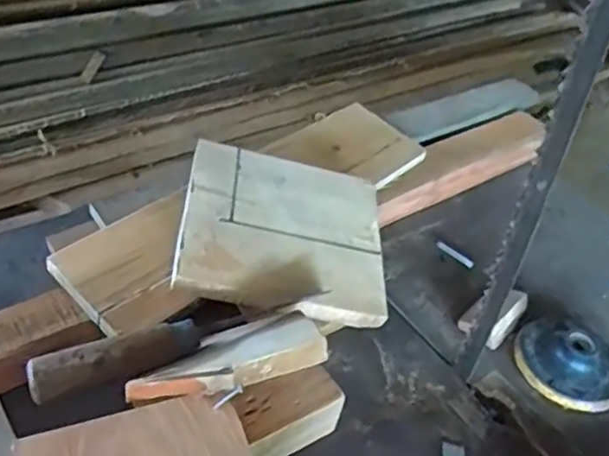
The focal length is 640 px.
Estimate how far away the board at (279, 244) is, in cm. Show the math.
Endpoints: (181, 215), (382, 255)
Actual span ≈ 17.7 cm
Apparent span = sqrt((382 - 181)^2 + (255 - 215)^2) = 205 px
Depth = focal length * actual span / apparent span = 640 * 17.7 / 205 = 55.3 cm
